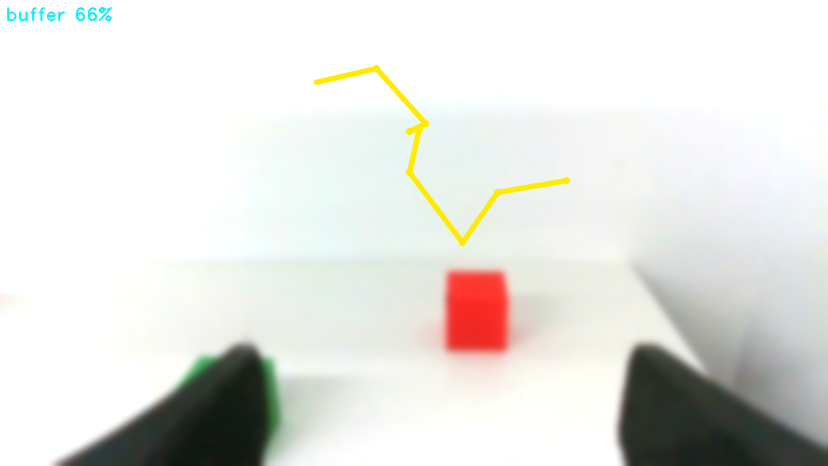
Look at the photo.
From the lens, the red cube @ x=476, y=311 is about 46.7 cm away.
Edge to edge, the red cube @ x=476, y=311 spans 5.0 cm.
